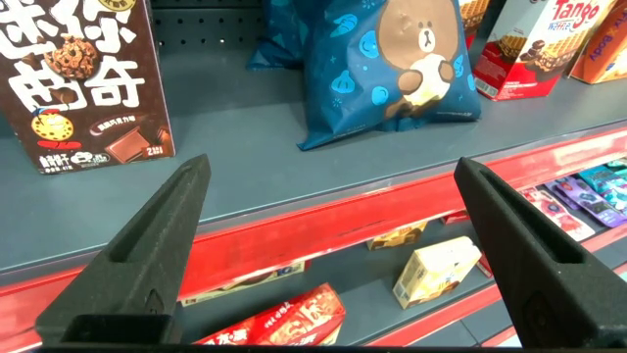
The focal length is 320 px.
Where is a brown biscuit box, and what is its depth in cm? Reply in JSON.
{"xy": [83, 102], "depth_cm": 20.1}
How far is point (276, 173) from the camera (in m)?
0.25
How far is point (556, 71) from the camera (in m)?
0.39
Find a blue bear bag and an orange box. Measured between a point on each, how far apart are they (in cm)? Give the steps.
Blue bear bag: at (390, 79), depth ≈ 26.1 cm
Orange box: at (600, 68), depth ≈ 43.8 cm
Difference in the image plane ≈ 34.0 cm
Depth difference = 43.8 - 26.1 = 17.7 cm
Total distance = √(difference in the image plane² + depth difference²) = √(34.0² + 17.7²) = 38.3 cm
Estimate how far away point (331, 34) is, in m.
0.27
